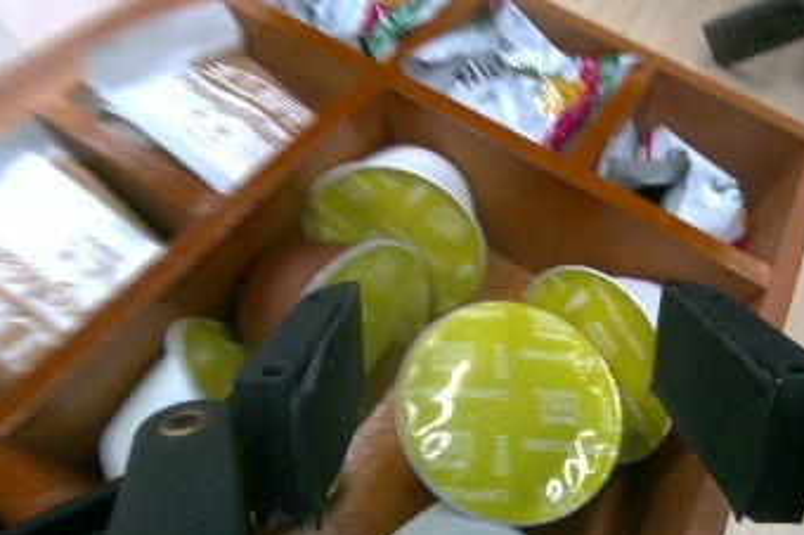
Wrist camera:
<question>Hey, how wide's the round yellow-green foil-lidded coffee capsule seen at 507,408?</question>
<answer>5.1 cm</answer>
